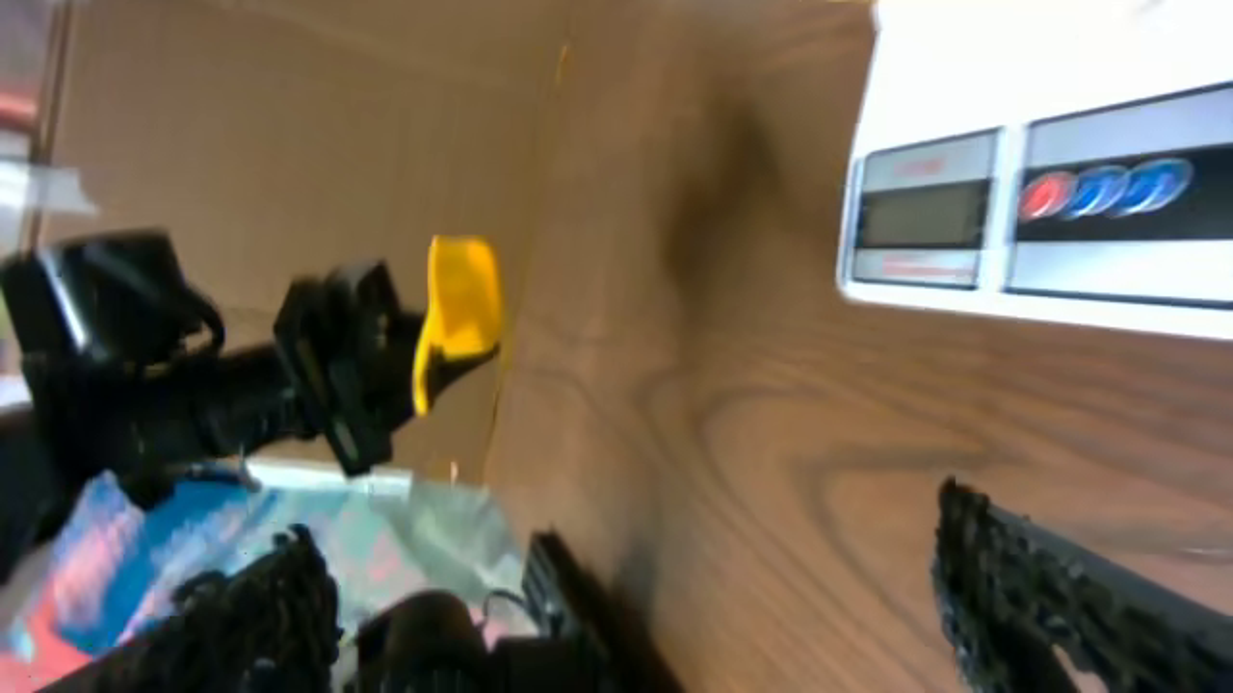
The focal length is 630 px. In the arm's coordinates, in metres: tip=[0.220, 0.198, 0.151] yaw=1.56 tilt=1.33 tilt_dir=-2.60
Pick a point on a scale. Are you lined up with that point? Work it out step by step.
Scale: pixel (1037, 203)
Going straight down, the gripper lands at: (1220, 635)
Error right in the image ≈ 0.016 m (measured parallel to the ground, though from here the point appears left of the landing spot)
Error up in the image ≈ 0.120 m
Image right, in the arm's axes = (cos(yaw), sin(yaw)) = (cos(1.56), sin(1.56)) = (0.011, 1.000)
Image up, in the arm's axes = (-sin(yaw), cos(yaw)) = (-1.000, 0.011)
Move = error right × image right + error up × image up = 0.016 × (0.011, 1.000) + 0.120 × (-1.000, 0.011) = (-0.120, 0.017) m
New position = tip + move = (0.220, 0.198) + (-0.120, 0.017) = (0.100, 0.215) m
Distance to move = √((-0.120)² + 0.017²) = 0.121 m
Lined up (within 0.02 m)? 0.121 ≥ 0.02, so no
